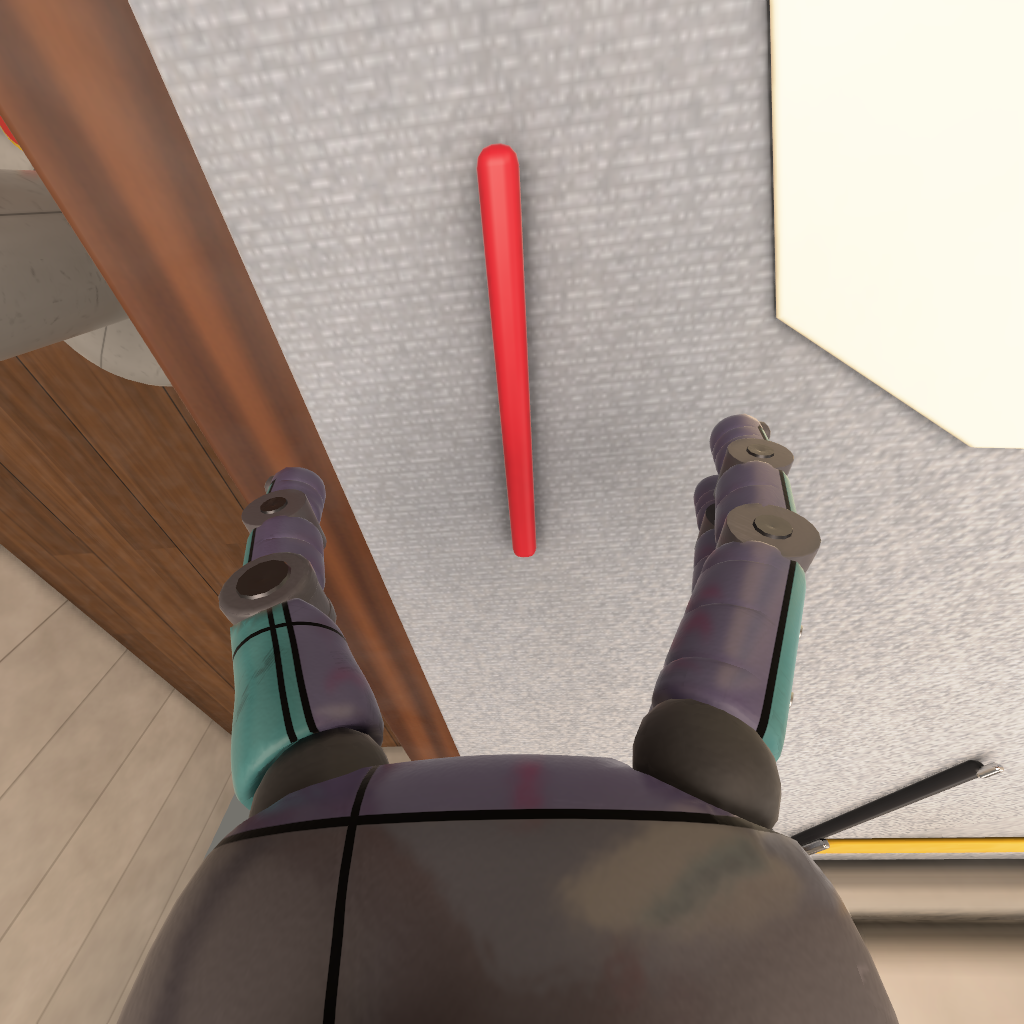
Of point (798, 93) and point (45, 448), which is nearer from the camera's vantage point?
point (798, 93)

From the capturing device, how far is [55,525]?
1.191m

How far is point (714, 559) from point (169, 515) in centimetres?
149.6

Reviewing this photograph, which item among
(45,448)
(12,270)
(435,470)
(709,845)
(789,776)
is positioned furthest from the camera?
(45,448)

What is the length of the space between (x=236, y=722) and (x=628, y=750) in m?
0.328

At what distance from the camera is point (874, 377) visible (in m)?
0.126

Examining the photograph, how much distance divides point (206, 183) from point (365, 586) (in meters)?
0.159

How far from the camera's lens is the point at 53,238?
394 mm

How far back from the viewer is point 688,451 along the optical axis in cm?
14.7

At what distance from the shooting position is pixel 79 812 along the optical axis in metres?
1.396

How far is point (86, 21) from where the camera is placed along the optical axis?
0.294 feet

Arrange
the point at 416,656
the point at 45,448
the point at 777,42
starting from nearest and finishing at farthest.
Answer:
the point at 777,42 → the point at 416,656 → the point at 45,448

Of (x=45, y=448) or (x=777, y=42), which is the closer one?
(x=777, y=42)

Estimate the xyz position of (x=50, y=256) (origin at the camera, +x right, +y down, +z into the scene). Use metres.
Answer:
(-0.444, -0.246, 0.389)

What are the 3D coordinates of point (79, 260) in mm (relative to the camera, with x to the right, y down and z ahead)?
(-443, -258, 415)

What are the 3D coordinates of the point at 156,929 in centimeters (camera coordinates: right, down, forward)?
(-143.0, 168.0, 162.9)

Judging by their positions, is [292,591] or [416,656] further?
[416,656]

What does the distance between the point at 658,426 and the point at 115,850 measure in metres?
2.410

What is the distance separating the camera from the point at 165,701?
5.683 feet

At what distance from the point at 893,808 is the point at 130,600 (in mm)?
1960

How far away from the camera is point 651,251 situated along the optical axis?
109mm

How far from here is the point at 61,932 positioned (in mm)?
1324

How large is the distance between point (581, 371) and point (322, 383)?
8.5 cm
